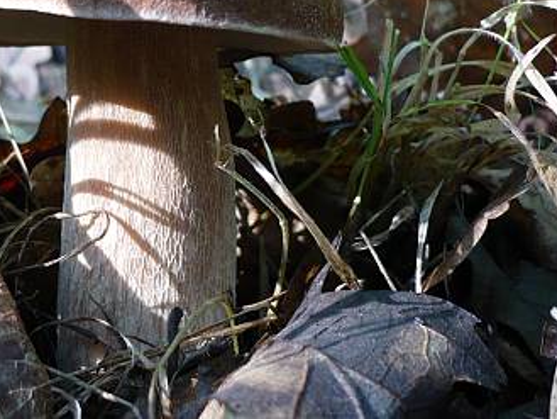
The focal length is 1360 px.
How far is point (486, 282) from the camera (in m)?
0.324
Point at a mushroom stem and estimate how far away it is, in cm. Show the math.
Position in the image: (143, 185)
Endpoints: (139, 338), (149, 26)
Size in pixels = sqrt((149 - 139)^2 + (338 - 26)^2) = 312 px
Real size: about 7.3 cm
Distance = focal length * real size / size in pixels = 1360 * 7.3 / 312 = 31.8 cm
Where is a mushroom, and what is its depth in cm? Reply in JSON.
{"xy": [127, 33], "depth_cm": 31.8}
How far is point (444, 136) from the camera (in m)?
0.355
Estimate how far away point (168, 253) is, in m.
0.318
